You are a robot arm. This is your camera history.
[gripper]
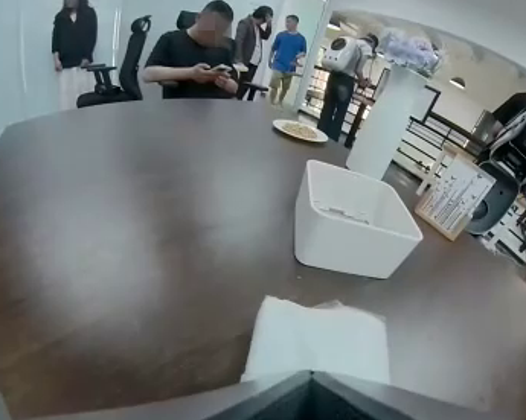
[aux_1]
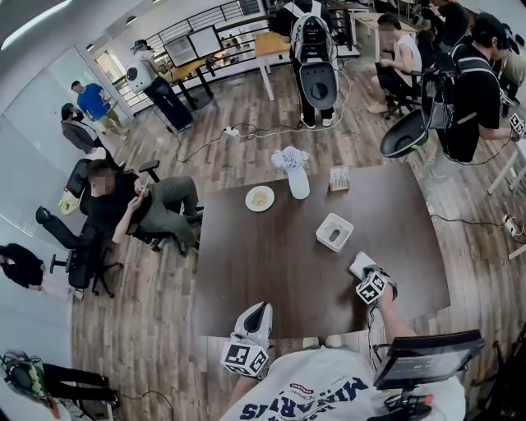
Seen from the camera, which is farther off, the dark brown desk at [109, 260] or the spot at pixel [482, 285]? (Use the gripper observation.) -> The spot at pixel [482, 285].
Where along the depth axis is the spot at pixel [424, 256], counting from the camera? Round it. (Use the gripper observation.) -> Roughly 30 centimetres.
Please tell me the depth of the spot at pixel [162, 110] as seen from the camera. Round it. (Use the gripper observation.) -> Roughly 63 centimetres.
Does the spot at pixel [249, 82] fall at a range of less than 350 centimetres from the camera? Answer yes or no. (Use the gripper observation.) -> Yes.
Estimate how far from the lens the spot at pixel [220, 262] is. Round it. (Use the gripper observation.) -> Roughly 23 centimetres.
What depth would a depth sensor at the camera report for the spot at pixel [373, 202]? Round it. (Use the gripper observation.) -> Roughly 32 centimetres.
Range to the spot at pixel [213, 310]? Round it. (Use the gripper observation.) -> Roughly 19 centimetres.
